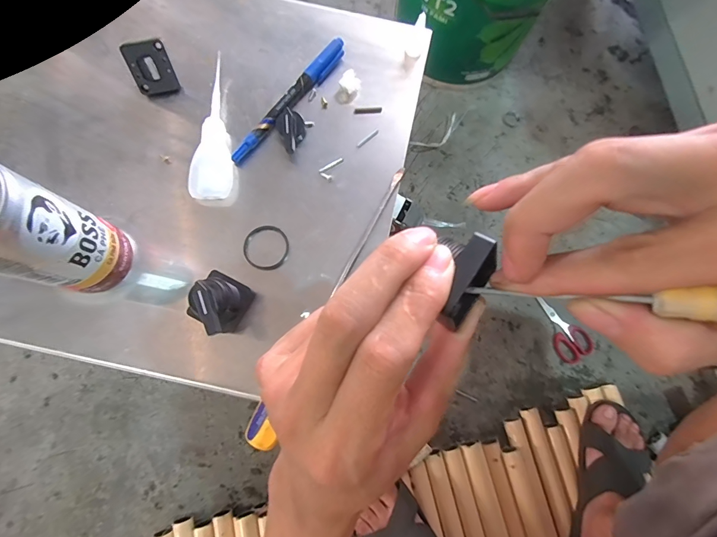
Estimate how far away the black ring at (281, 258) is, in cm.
28.0
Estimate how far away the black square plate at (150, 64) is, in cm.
29.3
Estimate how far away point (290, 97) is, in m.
0.297
